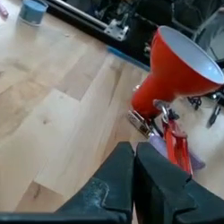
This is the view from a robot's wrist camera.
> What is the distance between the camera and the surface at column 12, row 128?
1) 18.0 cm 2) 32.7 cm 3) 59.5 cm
2
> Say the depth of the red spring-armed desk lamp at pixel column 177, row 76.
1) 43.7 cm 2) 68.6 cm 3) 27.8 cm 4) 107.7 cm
1
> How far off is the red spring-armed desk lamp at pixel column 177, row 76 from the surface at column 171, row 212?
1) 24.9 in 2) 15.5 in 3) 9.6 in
2
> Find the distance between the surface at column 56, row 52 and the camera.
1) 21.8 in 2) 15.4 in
1
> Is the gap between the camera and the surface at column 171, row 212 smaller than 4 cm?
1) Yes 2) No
2
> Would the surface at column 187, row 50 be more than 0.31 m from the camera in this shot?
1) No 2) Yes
2
